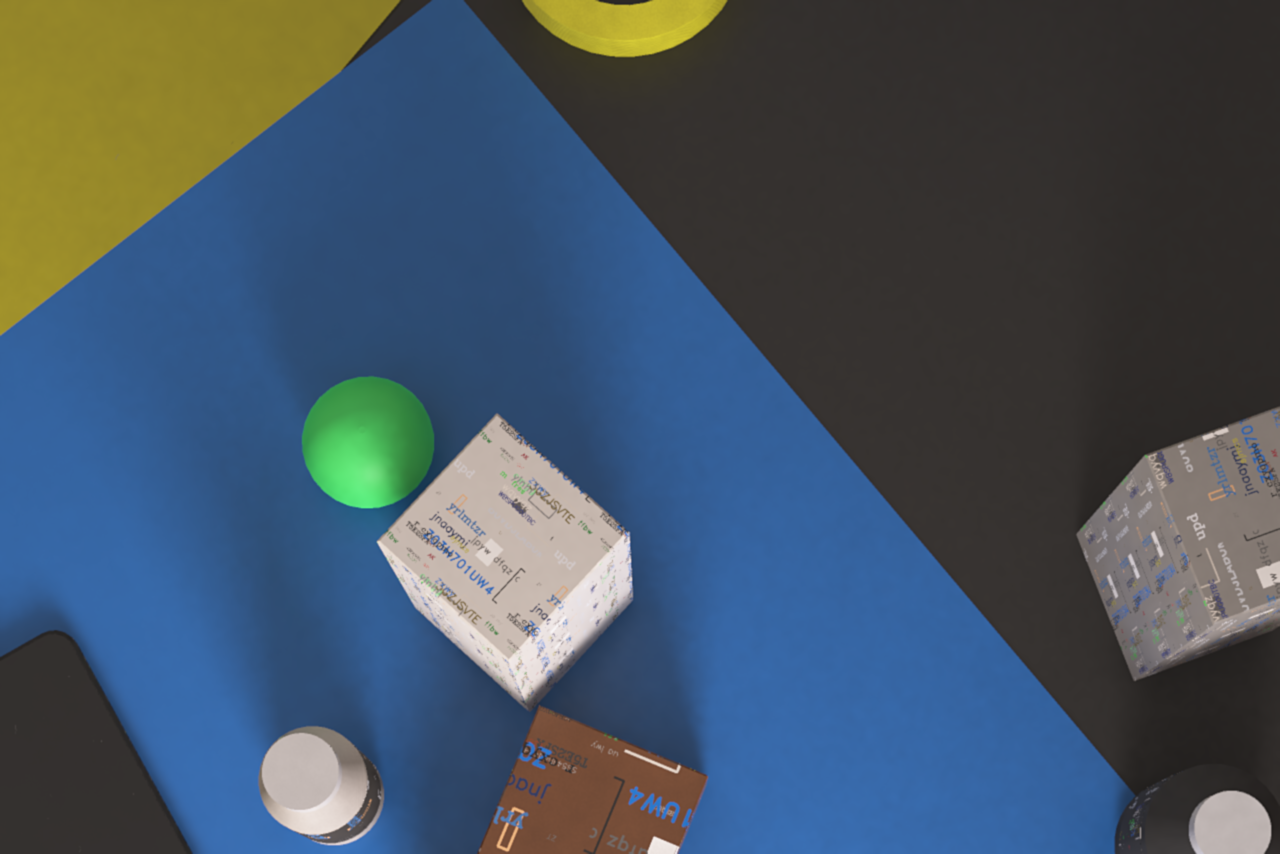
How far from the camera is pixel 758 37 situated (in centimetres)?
139.6

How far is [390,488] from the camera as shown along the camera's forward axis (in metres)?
1.316

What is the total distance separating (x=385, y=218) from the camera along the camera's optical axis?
1.381m

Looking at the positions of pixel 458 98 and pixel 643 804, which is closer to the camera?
pixel 643 804

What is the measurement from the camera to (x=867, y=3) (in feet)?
4.590

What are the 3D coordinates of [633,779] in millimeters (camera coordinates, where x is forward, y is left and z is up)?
(1277, 3, -146)

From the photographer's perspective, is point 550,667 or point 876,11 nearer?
point 550,667

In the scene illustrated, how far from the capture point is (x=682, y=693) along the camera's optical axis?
1.340 metres

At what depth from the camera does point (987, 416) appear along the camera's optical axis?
1.363 metres

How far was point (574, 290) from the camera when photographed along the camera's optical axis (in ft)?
4.509

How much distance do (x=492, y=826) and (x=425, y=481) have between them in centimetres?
16.8

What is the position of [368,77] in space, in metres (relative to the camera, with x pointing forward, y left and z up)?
(1.393, 0.122, 0.157)

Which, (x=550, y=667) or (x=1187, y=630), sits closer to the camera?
(x=1187, y=630)

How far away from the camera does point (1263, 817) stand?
120.8 centimetres

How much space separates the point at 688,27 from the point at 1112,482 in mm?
276

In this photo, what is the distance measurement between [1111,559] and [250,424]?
0.380m

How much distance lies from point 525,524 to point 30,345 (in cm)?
31.8

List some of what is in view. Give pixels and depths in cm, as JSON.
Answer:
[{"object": "bottle", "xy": [321, 786], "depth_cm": 120.3}]
